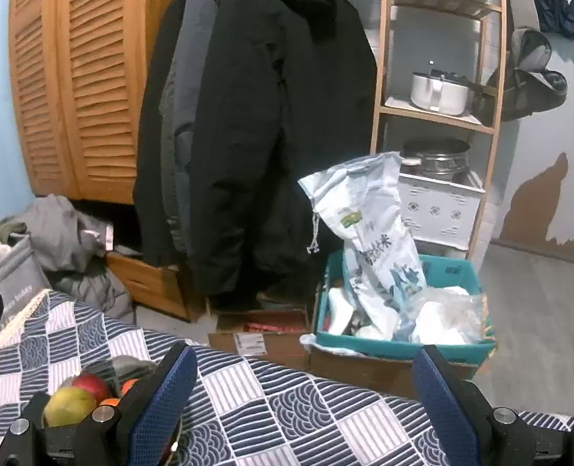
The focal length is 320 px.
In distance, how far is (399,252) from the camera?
0.662 m

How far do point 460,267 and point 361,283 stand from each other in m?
0.290

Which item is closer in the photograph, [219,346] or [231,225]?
[231,225]

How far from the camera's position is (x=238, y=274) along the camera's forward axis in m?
0.720

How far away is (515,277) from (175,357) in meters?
1.595

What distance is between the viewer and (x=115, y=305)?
977mm

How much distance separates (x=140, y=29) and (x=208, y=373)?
28.84 inches

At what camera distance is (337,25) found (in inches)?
27.73

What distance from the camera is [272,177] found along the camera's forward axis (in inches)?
25.80

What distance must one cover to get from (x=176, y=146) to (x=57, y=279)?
0.626m

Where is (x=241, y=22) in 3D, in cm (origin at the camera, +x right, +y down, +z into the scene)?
(-9.1, -40.0, 51.5)

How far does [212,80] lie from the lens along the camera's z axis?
1.786 feet

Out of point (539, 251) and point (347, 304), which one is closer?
point (347, 304)

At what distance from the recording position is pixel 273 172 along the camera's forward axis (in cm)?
65.0

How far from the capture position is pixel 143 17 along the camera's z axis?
565 mm

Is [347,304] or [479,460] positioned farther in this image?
[347,304]

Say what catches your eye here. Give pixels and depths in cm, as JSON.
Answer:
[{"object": "pear", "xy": [69, 405], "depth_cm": 29.7}, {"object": "apple", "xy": [90, 384], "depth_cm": 37.1}]

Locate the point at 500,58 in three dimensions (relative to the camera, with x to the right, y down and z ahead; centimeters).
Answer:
(47.3, -41.5, 54.1)
